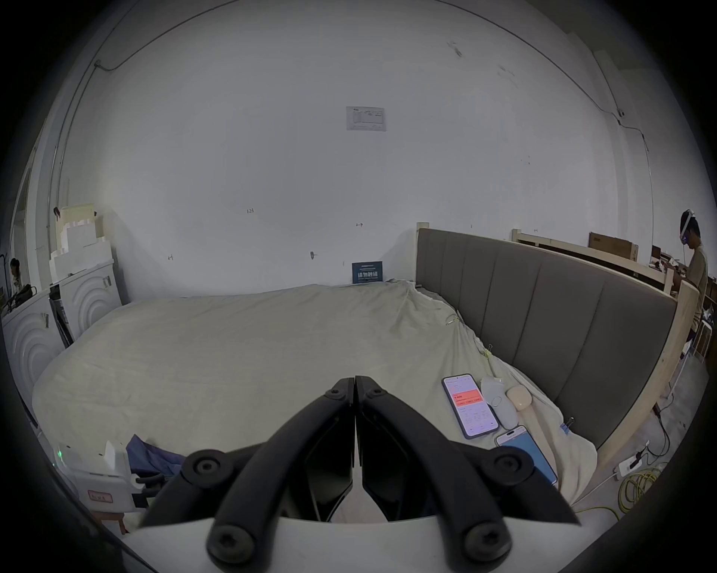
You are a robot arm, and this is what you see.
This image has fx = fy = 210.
[INFO] pixel (x=320, y=182) or pixel (x=491, y=433) in front: pixel (x=491, y=433)
[INFO] pixel (x=324, y=233) observed depth: 1.14 meters
[INFO] distance from camera to pixel (x=348, y=318): 0.77 meters
[INFO] pixel (x=489, y=166) camera distance: 1.11 meters
[INFO] pixel (x=324, y=232) range from camera: 1.14 meters
[INFO] pixel (x=369, y=163) range from camera: 1.05 meters
